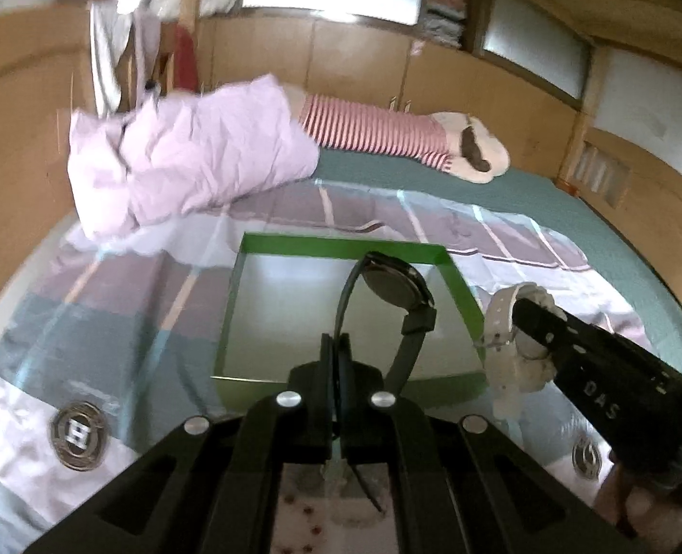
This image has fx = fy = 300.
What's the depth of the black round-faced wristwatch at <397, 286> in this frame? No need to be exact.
roughly 13 cm
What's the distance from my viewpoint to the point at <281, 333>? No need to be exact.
roughly 33 cm
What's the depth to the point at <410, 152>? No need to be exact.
roughly 92 cm
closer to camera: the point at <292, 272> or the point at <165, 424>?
the point at <165, 424>
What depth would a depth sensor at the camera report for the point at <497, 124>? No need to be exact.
roughly 111 cm
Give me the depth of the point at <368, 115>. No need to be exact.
roughly 88 cm
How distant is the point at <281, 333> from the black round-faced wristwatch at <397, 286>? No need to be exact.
roughly 24 cm
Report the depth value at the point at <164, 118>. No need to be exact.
roughly 44 cm
